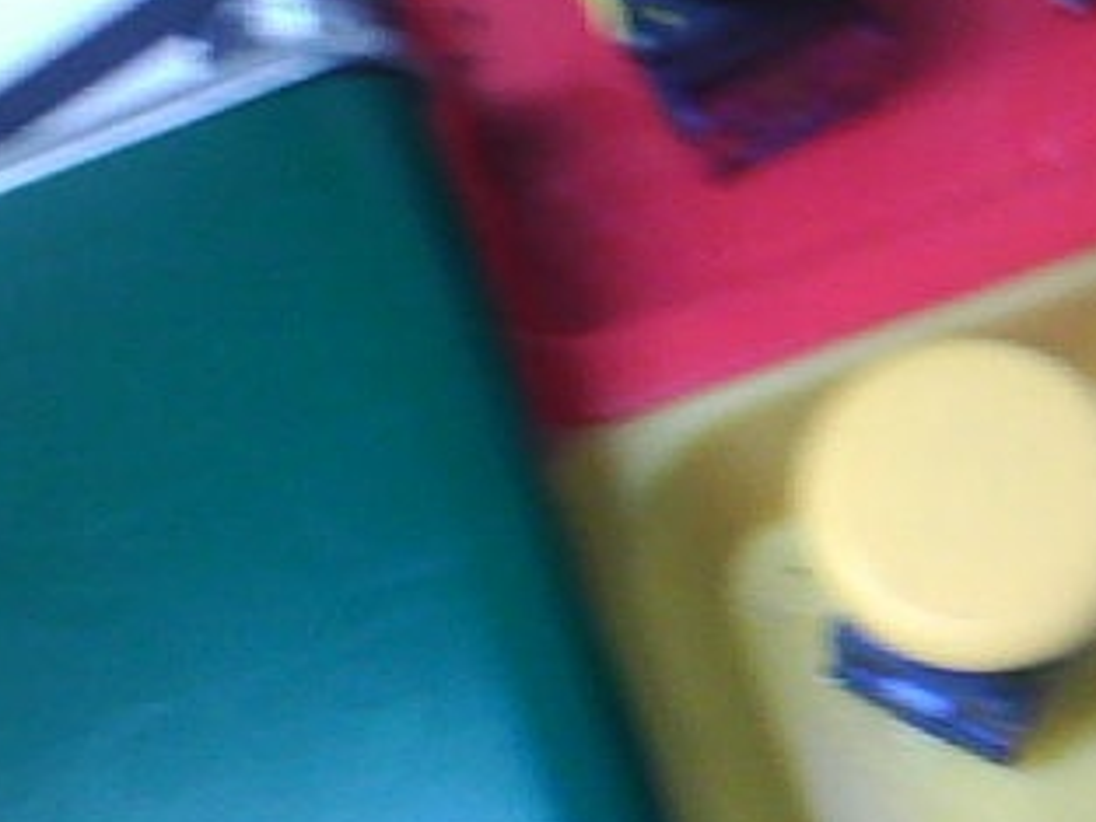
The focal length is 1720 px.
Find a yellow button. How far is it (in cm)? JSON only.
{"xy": [971, 498], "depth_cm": 19.2}
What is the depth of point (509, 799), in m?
0.20
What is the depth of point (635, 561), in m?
0.25
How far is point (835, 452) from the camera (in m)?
0.20
